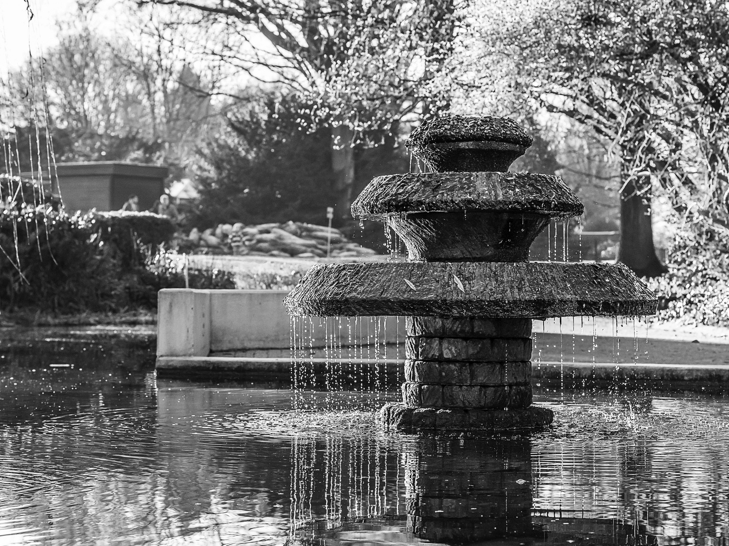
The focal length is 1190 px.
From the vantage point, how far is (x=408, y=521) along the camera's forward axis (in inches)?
179

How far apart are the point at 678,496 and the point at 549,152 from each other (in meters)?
40.4

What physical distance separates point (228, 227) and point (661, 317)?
20.8 meters

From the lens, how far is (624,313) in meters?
6.95

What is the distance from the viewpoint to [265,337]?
12666mm

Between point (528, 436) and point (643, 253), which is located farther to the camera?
point (643, 253)

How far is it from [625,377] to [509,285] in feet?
12.4

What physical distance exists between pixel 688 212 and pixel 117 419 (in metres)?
12.8

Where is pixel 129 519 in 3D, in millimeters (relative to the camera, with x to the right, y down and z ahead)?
(-903, 950, 4561)

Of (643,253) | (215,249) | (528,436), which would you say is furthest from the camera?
(215,249)

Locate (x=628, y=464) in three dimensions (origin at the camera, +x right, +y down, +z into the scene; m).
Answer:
(1.33, 0.97, 5.99)

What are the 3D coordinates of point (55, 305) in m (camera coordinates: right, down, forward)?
(-5.58, 0.58, 21.42)

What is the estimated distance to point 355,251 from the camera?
115 feet

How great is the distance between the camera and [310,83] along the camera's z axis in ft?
108

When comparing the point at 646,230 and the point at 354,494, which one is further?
the point at 646,230

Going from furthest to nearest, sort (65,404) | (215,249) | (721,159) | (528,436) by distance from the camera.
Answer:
(215,249) → (721,159) → (65,404) → (528,436)

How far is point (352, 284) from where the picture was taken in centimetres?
693

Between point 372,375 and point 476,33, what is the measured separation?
1087cm

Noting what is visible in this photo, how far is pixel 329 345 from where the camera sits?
529 inches

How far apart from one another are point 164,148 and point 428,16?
42.2m

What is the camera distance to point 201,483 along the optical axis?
5.41 m

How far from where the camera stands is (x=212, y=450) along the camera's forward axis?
6.47 metres

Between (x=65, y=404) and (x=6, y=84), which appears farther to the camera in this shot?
(x=65, y=404)
